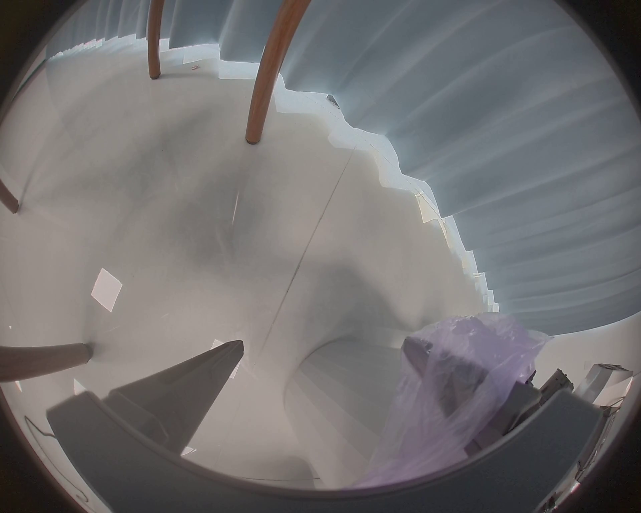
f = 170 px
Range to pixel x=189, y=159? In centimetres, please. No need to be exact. About 20 cm.
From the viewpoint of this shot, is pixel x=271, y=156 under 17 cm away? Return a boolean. False
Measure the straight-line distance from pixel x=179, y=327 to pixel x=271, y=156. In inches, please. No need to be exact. My estimate is 12 in.
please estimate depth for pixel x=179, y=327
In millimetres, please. 168 mm, roughly.
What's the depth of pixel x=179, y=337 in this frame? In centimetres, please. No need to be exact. About 17 cm from the camera.
